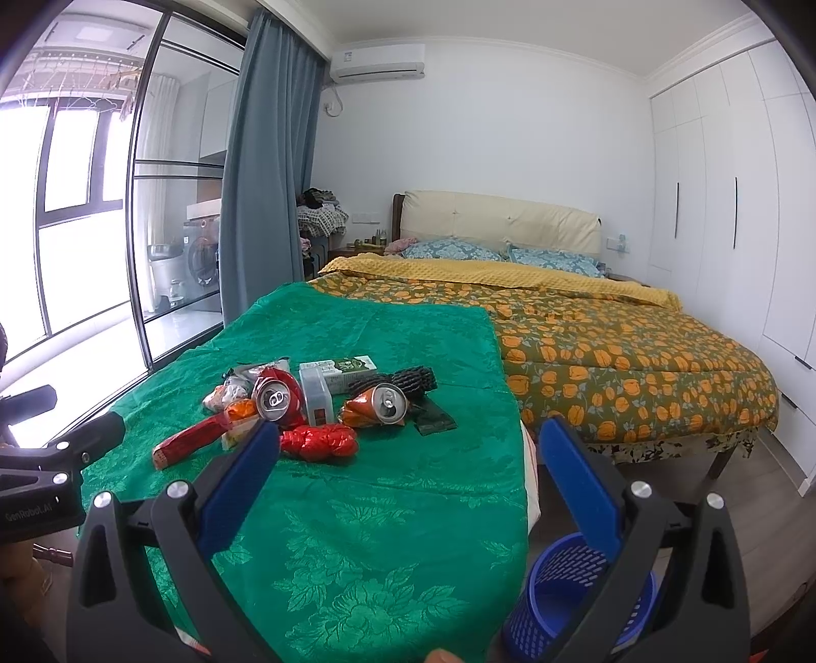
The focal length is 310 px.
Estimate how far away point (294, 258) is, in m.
2.14
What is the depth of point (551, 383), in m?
0.64
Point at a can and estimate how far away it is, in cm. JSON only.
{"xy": [383, 404], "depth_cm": 39.4}
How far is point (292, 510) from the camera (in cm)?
26.5
